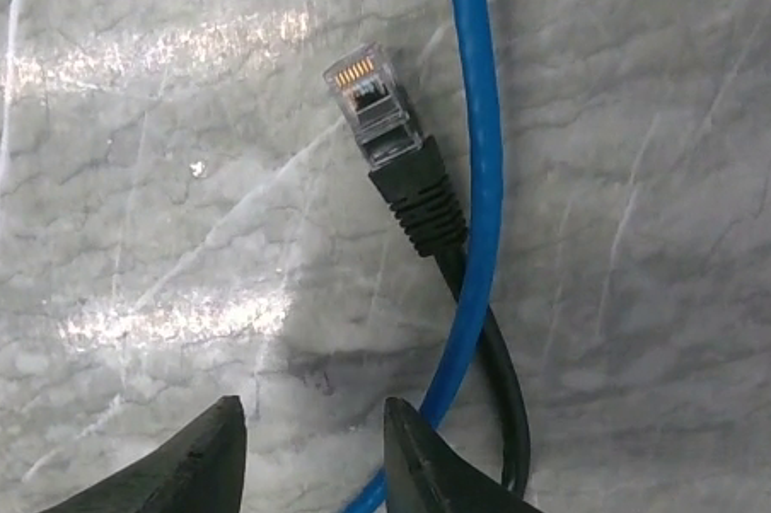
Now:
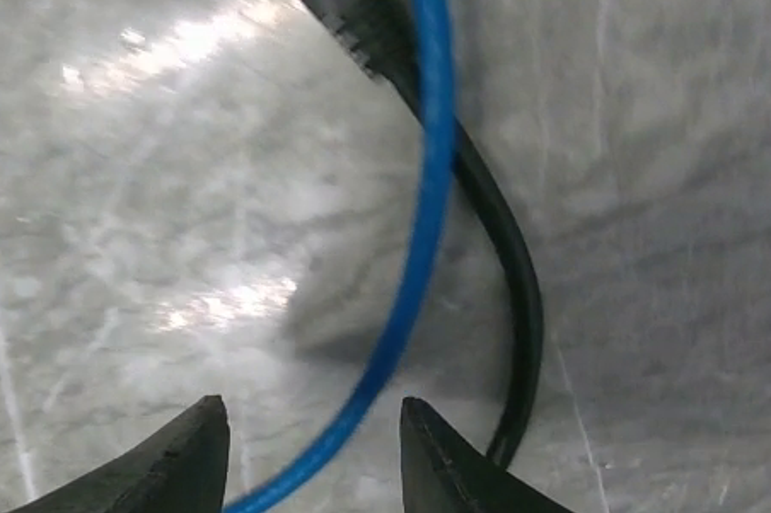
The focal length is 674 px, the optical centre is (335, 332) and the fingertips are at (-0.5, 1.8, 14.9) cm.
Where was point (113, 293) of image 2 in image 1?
[122, 384]
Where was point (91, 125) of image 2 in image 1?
[134, 231]
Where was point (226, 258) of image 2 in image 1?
[243, 370]
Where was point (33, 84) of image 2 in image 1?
[83, 183]
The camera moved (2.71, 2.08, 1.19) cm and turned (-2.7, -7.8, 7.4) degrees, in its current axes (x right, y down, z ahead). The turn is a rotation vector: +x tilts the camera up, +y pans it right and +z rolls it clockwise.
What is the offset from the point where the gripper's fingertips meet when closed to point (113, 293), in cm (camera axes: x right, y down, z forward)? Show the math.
Same point in image 1: (122, 384)
Lens distortion: small
With the camera's turn undone = (122, 384) rotated by (2.7, 7.8, -7.4) degrees = (226, 371)
Parallax in x = 226 − 113 = 113 px
Pixels from centre = 226 − 335 = -109 px
Depth = (focal length × move right − pixels from centre × move ahead) / parallax = (674 × 2.71 − (-109) × 1.19) / 113 = (1826.54 − (-129.71)) / 113 = 1956.25 / 113 = 17.3 cm
Right of the camera = (x − centre x) × depth / focal length = (113 − 335) × 17.3 / 674 = -5.7 cm
Down from the camera = (y − centre y) × depth / focal length = (293 − 332) × 17.3 / 674 = -1.0 cm
Offset = (right, down, depth) − fingertips = (-5.7, -1.0, 17.3) − (-0.5, 1.8, 14.9) = (-5.2, -2.8, 2.4) cm
Between the fingers? no
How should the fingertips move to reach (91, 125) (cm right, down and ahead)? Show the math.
Same point in image 1: (134, 231)
Lens distortion: small
With the camera's turn undone = (134, 231) rotated by (2.7, 7.8, -7.4) degrees = (216, 222)
Parallax in x = 216 − 91 = 125 px
Pixels from centre = 216 − 335 = -119 px
Depth = (focal length × move right − pixels from centre × move ahead) / parallax = (674 × 2.71 − (-119) × 1.19) / 125 = (1826.54 − (-141.61)) / 125 = 1968.15 / 125 = 15.7 cm
Right of the camera = (x − centre x) × depth / focal length = (91 − 335) × 15.7 / 674 = -5.7 cm
Down from the camera = (y − centre y) × depth / focal length = (125 − 332) × 15.7 / 674 = -4.8 cm
Offset = (right, down, depth) − fingertips = (-5.7, -4.8, 15.7) − (-0.5, 1.8, 14.9) = (-5.2, -6.6, 0.8) cm
Between the fingers? no
